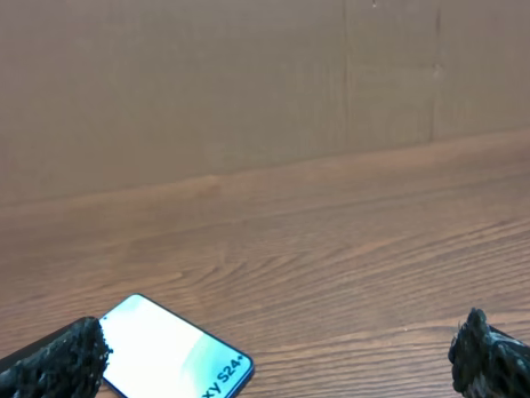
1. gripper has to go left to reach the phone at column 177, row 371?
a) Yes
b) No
a
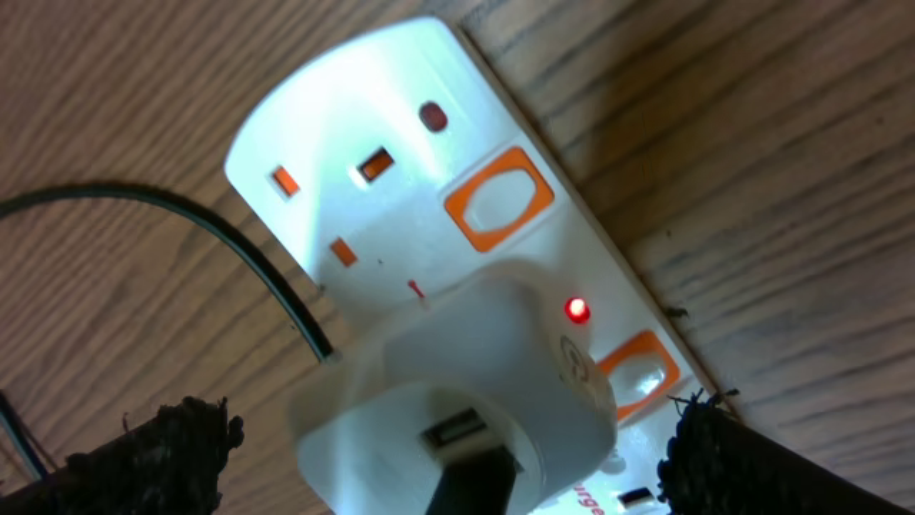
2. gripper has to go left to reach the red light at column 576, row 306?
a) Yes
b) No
b
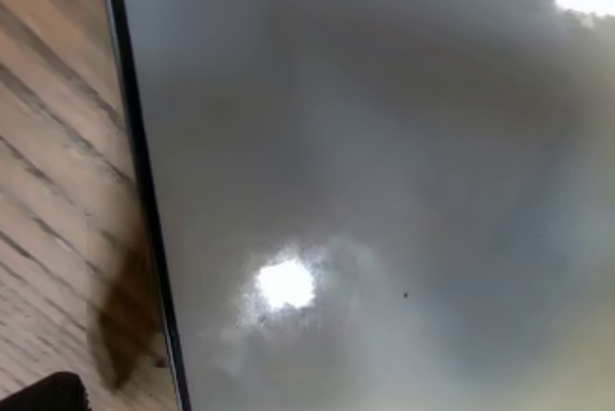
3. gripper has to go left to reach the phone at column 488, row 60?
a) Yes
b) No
b
